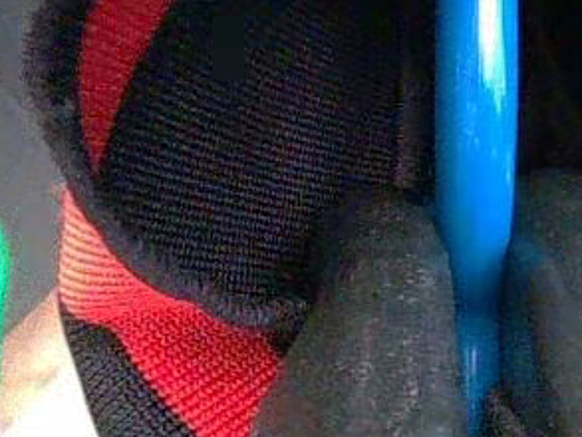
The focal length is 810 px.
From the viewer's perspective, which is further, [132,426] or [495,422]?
[132,426]

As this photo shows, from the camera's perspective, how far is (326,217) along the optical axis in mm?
94

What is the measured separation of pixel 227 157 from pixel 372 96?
0.03 meters

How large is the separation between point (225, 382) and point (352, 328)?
0.04 meters

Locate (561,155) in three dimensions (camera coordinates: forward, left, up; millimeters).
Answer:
(106, -37, 8)

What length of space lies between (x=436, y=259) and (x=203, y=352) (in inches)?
1.38

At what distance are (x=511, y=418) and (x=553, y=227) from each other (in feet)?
0.07

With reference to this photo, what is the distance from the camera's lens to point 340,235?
8.7 cm

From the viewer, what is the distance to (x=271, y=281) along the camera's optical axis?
96 millimetres

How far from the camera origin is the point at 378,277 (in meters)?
0.07

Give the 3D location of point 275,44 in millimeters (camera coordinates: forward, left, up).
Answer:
(101, 2, 22)

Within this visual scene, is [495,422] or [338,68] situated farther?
[338,68]

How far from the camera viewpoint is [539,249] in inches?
3.03

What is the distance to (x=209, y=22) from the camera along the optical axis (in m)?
0.09

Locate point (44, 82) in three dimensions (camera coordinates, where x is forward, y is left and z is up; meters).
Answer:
(0.071, 0.021, 0.012)

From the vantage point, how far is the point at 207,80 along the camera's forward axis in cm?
9.4

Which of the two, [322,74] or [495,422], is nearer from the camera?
[495,422]

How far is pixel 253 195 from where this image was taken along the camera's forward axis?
0.10m

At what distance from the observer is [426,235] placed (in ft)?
0.27
